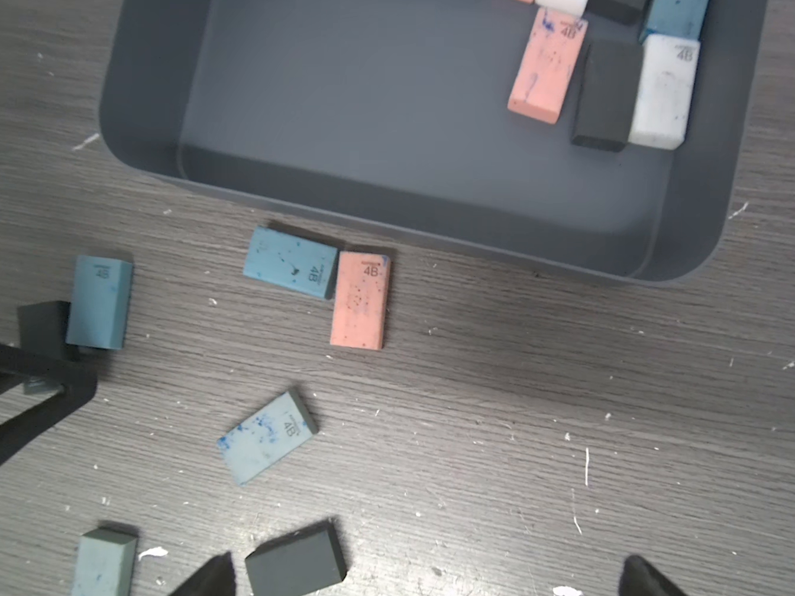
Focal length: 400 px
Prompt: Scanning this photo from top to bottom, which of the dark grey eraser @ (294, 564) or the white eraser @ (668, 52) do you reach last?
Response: The dark grey eraser.

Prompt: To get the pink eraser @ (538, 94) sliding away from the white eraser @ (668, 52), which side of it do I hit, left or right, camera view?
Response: Right.

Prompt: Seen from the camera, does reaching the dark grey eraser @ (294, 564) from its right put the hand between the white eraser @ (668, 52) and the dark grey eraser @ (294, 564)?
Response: Yes.

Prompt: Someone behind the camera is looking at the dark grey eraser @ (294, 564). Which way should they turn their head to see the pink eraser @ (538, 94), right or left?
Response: Right.

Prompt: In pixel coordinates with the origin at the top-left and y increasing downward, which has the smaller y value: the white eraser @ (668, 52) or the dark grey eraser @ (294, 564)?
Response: The white eraser.

